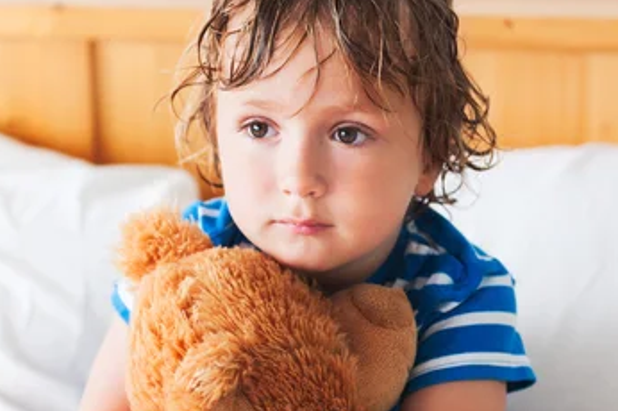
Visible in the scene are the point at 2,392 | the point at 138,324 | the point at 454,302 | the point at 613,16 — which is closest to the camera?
the point at 138,324

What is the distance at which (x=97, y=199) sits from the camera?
4.44ft

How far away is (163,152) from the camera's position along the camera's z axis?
1503 millimetres

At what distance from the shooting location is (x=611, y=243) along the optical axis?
1.22m

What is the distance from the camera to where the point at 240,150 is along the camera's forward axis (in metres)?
0.84

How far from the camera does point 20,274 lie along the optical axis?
1258 millimetres

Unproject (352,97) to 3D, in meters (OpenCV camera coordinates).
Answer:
(0.03, -0.08, 0.81)

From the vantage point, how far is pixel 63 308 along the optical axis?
1246 millimetres

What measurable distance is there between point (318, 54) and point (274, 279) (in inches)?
6.7

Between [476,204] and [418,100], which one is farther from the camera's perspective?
[476,204]

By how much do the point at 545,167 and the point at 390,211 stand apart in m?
0.52

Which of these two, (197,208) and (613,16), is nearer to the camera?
(197,208)

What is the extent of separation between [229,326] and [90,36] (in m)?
0.83

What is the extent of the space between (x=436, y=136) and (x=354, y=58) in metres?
0.13

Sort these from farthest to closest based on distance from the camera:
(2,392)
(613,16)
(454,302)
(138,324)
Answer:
(613,16), (2,392), (454,302), (138,324)

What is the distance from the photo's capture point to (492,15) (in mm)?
1432

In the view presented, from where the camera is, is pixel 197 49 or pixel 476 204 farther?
pixel 476 204

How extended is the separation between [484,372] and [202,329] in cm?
26

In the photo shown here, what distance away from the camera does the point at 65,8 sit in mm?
1467

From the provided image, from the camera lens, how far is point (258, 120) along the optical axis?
0.84 metres

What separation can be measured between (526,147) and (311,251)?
0.71 meters

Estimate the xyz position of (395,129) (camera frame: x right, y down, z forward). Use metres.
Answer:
(0.07, -0.06, 0.85)

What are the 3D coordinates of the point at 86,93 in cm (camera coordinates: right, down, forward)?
(-30, -15, 149)
